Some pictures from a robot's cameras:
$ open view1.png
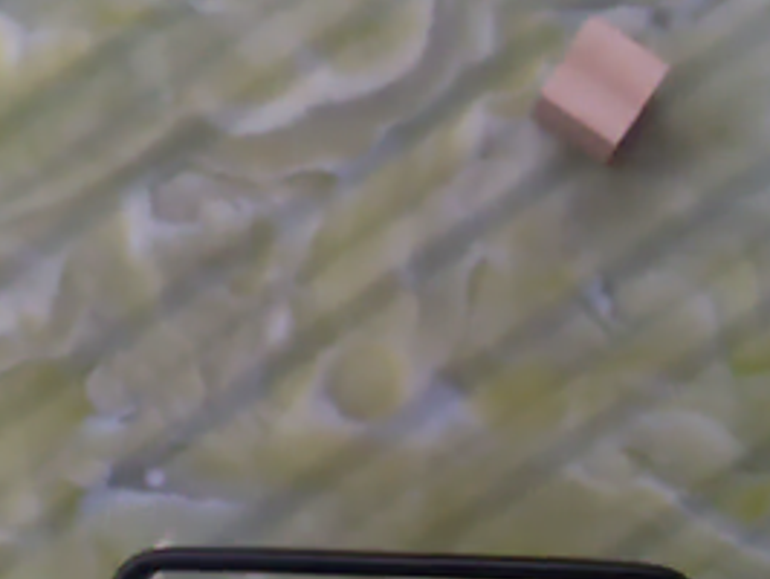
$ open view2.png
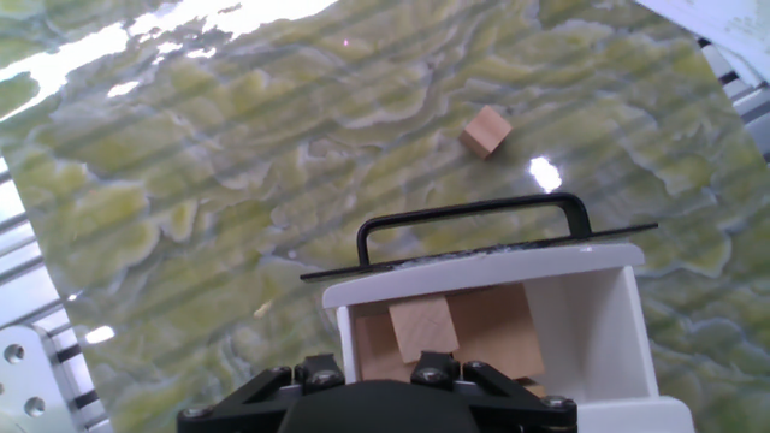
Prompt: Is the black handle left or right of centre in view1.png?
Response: right

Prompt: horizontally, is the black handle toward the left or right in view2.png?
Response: right

